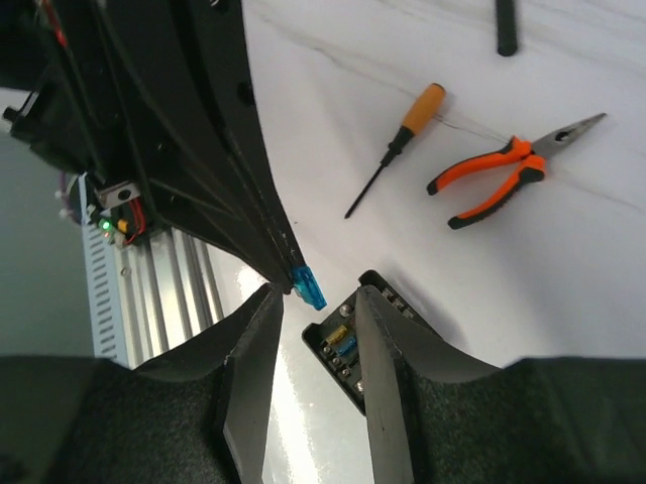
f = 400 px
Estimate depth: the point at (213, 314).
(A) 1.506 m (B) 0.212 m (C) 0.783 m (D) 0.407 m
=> D
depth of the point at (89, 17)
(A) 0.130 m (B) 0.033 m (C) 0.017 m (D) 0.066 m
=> A
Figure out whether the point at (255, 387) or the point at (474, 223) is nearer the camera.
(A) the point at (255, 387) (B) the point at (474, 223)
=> A
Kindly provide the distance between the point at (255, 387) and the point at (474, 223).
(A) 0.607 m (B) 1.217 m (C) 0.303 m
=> C
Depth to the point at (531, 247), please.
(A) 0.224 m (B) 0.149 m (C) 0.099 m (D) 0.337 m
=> D
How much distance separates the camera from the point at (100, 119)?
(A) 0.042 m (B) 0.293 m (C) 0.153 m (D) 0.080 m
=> C
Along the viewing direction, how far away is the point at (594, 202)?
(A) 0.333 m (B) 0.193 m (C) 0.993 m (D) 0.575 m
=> A
